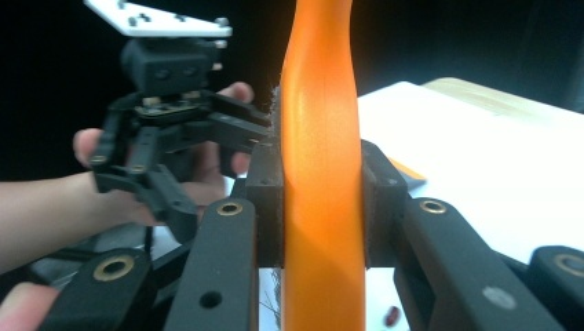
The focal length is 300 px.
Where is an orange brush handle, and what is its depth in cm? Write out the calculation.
Location: (322, 280)
Opposite edges: (284, 165), (360, 165)
Apparent size = 360 - 284 = 76 px
True size: about 2.1 cm
Distance from the camera = focal length * true size / apparent size = 300 * 2.1 / 76 = 8.3 cm
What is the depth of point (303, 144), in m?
0.08
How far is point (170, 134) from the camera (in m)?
0.20
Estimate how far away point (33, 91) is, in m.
0.89
